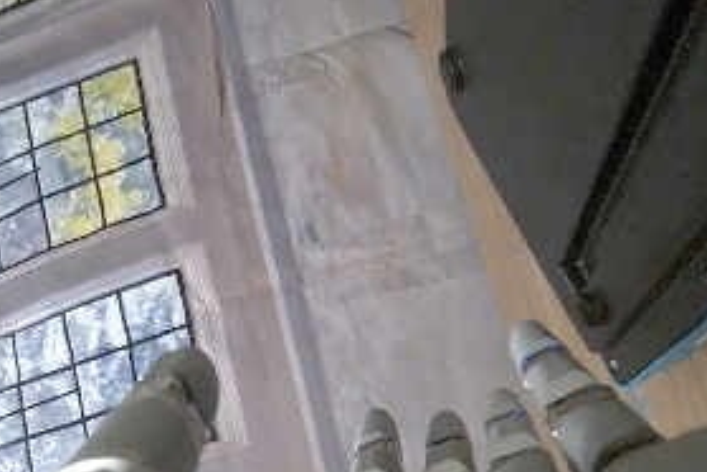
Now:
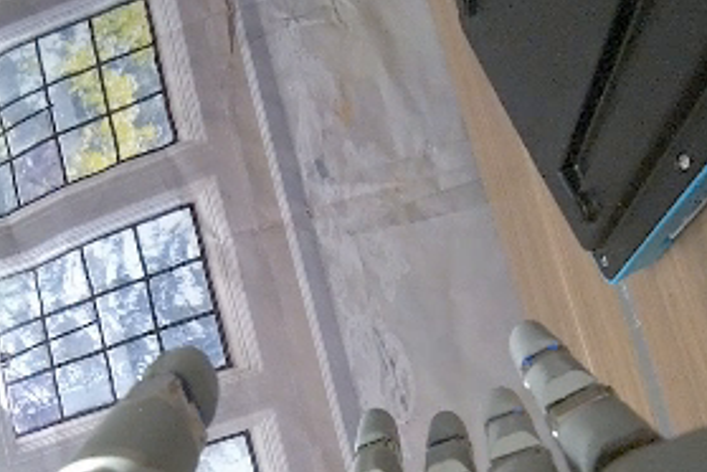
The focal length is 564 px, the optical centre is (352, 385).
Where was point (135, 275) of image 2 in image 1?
[118, 343]
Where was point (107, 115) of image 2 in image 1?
[94, 179]
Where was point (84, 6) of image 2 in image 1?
[74, 70]
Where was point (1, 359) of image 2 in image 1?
out of view
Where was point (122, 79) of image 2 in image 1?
[110, 144]
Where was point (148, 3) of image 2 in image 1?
[137, 68]
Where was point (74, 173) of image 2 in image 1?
[59, 237]
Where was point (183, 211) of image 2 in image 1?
[169, 278]
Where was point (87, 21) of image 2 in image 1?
[77, 85]
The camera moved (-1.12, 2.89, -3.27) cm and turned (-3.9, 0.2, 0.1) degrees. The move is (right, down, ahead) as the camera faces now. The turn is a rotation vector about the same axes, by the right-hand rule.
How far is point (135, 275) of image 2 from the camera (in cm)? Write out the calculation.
Same point in image 1: (118, 343)
Lens distortion: small, but non-square pixels can throw off triangulation
Depth ≈ 60.8 cm
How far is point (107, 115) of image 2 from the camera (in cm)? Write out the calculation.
Same point in image 1: (94, 179)
Lens distortion: small, but non-square pixels can throw off triangulation
Depth ≈ 62.0 cm
